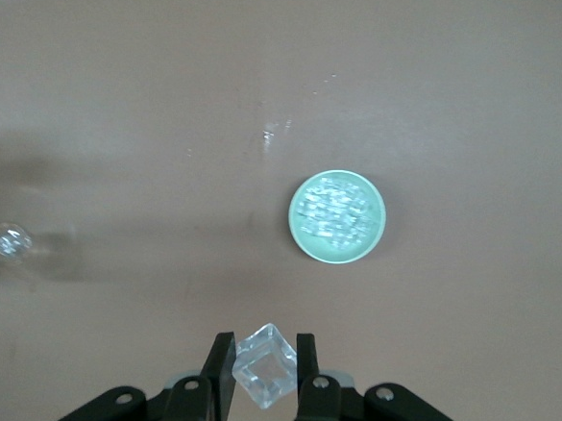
Give the depth of the surface at (18, 162) relative to the camera. (Unit: inches) Leave out the unit.
Answer:
24.0
Give the depth of the surface at (218, 376) relative to the camera. (Unit: inches) Leave out the unit.
Answer:
4.9
Give the depth of the surface at (398, 256) relative to the camera. (Unit: inches) Leave out the unit.
Answer:
22.8
Give the depth of the surface at (182, 412) relative to the camera. (Unit: inches) Leave out the unit.
Answer:
3.9
Give the depth of the surface at (400, 288) relative to the camera. (Unit: inches) Leave out the unit.
Answer:
23.0
Give the depth of the surface at (139, 209) relative to the camera. (Unit: inches) Leave out the unit.
Answer:
23.7
Quick one: depth of the surface at (79, 351)? (Unit: inches) Leave out the unit.
Answer:
25.1
